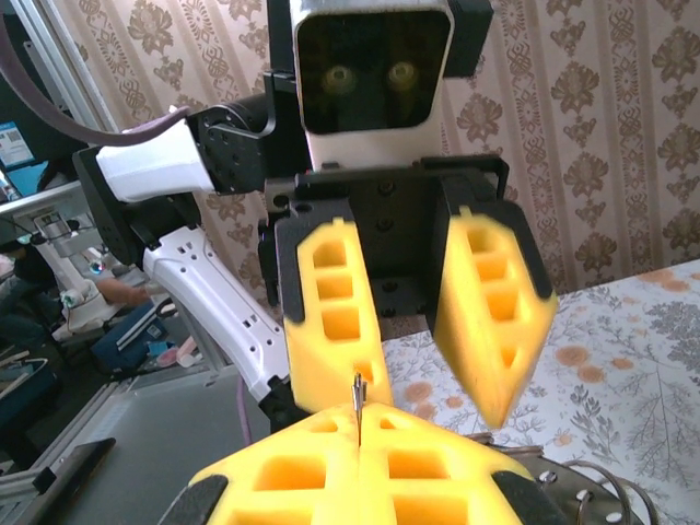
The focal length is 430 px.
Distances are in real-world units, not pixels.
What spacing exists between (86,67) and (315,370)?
2.398ft

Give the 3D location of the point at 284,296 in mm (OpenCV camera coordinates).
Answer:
(-20, 10, 123)

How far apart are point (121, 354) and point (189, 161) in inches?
29.68

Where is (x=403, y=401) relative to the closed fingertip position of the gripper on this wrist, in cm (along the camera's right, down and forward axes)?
(6.5, 15.0, 47.3)

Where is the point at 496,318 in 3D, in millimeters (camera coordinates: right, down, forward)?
(43, 17, 129)

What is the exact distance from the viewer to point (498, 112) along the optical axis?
0.641 meters

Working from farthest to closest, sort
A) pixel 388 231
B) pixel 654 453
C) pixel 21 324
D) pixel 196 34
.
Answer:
pixel 21 324, pixel 196 34, pixel 654 453, pixel 388 231

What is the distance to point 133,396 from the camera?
2.671 ft

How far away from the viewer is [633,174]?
0.667 m

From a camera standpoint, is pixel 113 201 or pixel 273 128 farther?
pixel 113 201

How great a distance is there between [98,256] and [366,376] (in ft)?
4.214

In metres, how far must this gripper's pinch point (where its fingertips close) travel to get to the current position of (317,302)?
0.039

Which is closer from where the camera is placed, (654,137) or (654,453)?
(654,453)

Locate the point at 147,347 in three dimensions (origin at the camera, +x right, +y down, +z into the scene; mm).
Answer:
(-463, 191, 954)

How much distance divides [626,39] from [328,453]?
74.1 centimetres

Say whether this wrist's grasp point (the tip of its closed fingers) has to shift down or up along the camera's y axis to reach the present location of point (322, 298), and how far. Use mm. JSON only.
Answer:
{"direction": "up", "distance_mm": 25}

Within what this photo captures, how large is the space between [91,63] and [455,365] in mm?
736

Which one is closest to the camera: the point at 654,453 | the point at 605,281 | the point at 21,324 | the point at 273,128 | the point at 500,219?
the point at 500,219

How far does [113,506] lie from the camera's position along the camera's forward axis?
0.558 metres

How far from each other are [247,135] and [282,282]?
14.8 cm

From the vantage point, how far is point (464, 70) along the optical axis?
0.453 ft

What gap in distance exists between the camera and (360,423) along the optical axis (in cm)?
7.9

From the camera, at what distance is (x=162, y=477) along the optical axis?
0.581m

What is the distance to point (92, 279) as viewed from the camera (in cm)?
122.5

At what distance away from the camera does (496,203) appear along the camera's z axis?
0.146m

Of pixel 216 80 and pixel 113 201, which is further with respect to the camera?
pixel 216 80

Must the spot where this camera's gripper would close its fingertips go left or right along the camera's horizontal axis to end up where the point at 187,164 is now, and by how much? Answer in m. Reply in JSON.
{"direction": "left", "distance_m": 0.122}
